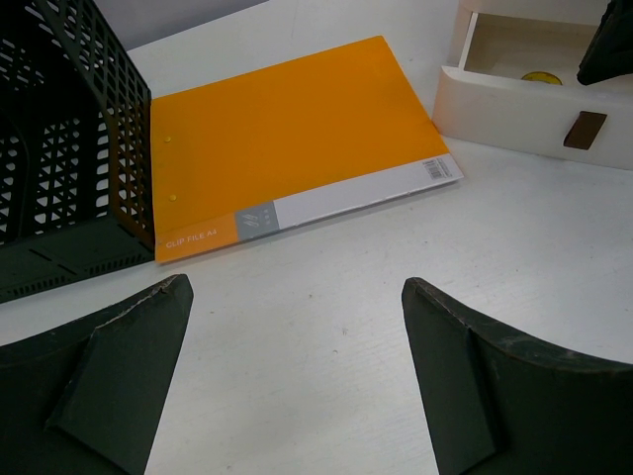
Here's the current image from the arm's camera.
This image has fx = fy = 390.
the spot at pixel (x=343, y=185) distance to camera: 40.4 centimeters
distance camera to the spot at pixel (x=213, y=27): 56.0 centimeters
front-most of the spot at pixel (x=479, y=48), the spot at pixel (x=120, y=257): the spot at pixel (x=120, y=257)
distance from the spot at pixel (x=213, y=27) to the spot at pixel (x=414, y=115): 33.6 centimeters
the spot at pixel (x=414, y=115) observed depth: 42.9 centimeters
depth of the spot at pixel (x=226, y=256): 39.1 centimeters
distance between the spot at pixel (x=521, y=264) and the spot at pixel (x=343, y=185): 18.3 centimeters
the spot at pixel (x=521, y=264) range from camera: 34.5 centimeters
